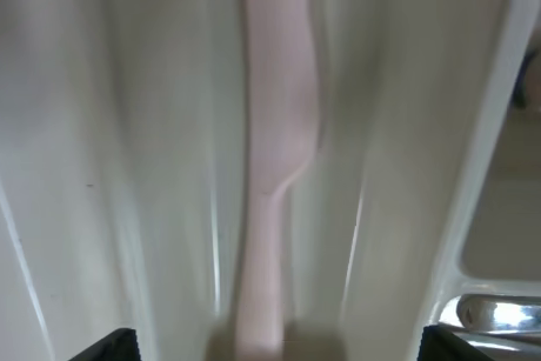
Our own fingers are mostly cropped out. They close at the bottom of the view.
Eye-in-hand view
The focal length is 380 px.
1. In the tool frame, where vertically is the pale pink utensil @ <285, 112> compared with the gripper's line of pointing?
1.8 in up.
2. How far does the hand need to go straight ahead to be even with the pale pink utensil @ <285, 112>?
2.2 in.
